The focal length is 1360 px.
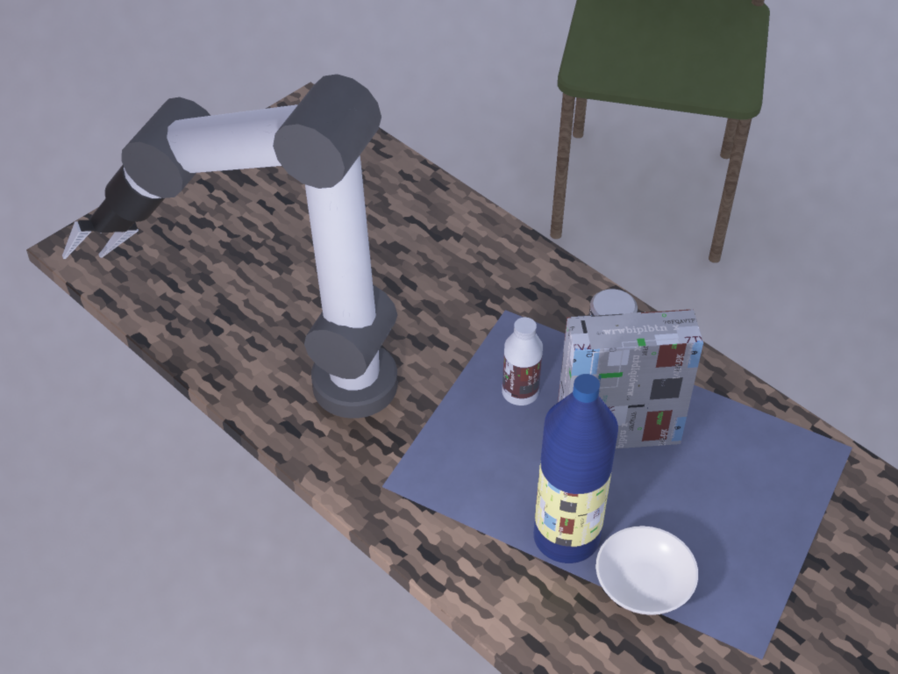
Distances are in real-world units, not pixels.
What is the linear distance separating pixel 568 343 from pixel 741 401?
0.332 metres

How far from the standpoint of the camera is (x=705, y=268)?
3199 mm

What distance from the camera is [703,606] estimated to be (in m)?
1.716

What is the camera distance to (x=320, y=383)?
1.910 meters

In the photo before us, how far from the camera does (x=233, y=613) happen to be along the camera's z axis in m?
2.578

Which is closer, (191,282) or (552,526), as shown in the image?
(552,526)

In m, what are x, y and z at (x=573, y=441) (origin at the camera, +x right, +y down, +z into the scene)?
(0.145, 0.122, 1.579)

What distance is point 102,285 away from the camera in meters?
2.080

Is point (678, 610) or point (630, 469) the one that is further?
point (630, 469)

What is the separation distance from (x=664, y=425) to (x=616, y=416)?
2.89 inches

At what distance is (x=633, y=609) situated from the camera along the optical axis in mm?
1675

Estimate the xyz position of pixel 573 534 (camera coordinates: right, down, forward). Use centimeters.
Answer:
(15.6, 24.7, 170.5)

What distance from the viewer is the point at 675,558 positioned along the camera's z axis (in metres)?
1.746

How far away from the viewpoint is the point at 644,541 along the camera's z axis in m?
1.760

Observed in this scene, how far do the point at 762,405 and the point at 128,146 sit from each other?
94.6cm

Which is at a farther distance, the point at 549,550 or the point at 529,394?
the point at 529,394

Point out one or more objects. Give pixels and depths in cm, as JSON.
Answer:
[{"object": "box", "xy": [637, 369], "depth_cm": 175.4}]

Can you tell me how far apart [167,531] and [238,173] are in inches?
32.34
